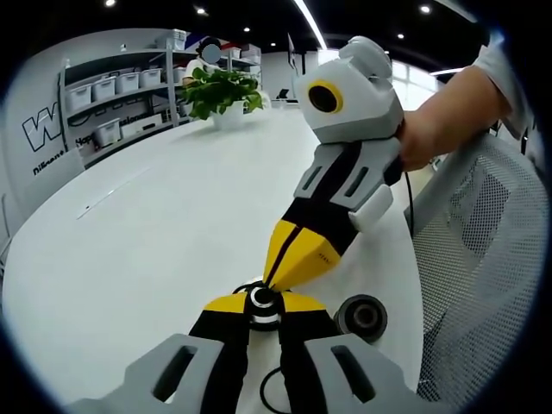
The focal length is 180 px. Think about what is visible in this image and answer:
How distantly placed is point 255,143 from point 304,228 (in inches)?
17.45

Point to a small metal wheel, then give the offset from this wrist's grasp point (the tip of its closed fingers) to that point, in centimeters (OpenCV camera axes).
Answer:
[263, 302], offset (-1.0, 0.9, 0.5)

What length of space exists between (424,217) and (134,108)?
3.015 meters

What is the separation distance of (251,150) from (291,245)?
1.253 ft

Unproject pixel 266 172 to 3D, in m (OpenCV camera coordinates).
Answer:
(-0.011, -0.069, 0.334)

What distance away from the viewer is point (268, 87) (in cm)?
419.7

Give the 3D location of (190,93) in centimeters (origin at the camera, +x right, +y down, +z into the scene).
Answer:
(-32.0, -45.6, 55.6)

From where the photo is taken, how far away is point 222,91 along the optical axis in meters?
0.594

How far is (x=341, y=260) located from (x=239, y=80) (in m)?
0.760

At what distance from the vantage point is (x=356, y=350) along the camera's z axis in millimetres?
45

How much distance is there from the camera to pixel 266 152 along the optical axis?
433 mm

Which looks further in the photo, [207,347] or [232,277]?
[232,277]

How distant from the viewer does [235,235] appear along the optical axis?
20.3 centimetres

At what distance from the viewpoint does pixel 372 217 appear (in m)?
0.098

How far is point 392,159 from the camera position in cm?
9.4

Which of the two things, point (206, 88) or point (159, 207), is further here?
point (206, 88)

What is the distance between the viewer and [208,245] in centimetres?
18.9

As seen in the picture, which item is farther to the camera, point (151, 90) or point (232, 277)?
point (151, 90)
